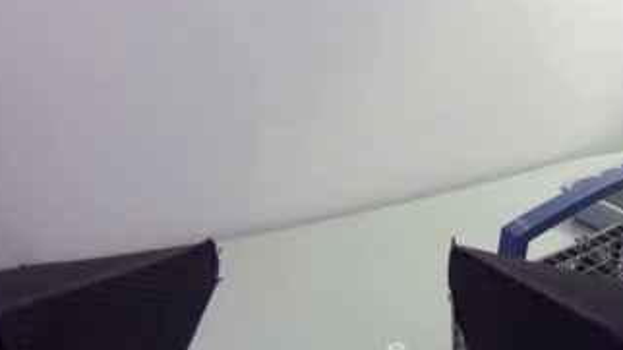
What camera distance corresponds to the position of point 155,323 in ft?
0.25

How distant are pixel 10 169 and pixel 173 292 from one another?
782 millimetres

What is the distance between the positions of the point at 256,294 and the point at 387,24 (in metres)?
0.50

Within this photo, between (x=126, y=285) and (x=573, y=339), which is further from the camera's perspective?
(x=126, y=285)

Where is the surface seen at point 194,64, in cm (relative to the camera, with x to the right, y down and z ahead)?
(-19.5, -17.8, 68.9)

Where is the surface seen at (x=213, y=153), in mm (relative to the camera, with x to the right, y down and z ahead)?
(-168, -35, 738)

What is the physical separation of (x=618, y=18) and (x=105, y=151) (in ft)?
3.84

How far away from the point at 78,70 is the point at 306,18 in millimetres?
400

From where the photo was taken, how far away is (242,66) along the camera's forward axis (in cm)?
70.6

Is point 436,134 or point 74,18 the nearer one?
point 74,18

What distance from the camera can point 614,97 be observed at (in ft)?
2.94

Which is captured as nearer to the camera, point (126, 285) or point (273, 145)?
point (126, 285)

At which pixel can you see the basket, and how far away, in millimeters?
[616, 242], 340 millimeters

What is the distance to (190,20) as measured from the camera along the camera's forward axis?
0.67 m

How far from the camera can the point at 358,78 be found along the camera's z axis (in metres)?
0.75

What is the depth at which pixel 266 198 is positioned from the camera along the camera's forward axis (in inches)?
30.72

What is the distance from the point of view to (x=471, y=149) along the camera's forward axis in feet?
2.77

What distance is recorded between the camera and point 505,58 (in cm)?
80.6
